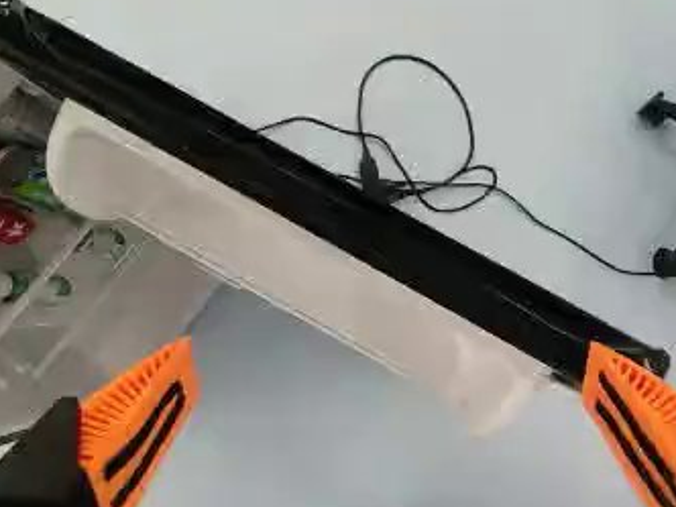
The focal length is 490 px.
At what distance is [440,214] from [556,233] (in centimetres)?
27.3

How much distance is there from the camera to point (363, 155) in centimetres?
113.6

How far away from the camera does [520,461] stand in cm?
101.4

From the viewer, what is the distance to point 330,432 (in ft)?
3.431

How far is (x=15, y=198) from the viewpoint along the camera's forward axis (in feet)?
2.263

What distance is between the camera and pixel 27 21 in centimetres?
32.6

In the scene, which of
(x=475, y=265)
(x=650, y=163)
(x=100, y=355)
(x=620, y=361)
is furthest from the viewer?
(x=650, y=163)

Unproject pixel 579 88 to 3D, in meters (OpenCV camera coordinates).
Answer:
(0.588, -0.404, 1.129)

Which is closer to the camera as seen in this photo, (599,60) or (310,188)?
(310,188)

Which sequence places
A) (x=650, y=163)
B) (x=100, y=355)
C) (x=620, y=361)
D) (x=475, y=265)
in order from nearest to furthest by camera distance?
(x=620, y=361), (x=475, y=265), (x=100, y=355), (x=650, y=163)

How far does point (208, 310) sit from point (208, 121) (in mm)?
832

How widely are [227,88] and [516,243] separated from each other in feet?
2.524

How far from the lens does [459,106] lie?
3.744 ft

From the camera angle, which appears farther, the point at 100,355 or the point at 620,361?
the point at 100,355

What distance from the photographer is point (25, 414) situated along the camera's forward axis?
0.769 meters

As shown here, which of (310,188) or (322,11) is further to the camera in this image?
(322,11)

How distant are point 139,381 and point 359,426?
952mm

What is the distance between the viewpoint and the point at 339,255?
1.077ft

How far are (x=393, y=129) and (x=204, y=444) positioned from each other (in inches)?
31.81

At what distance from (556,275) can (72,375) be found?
0.998m

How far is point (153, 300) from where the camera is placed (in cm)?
100.9

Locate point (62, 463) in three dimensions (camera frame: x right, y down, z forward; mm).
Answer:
(-67, 51, 127)

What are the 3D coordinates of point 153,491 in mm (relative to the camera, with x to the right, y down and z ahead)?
(-373, 488, 1045)
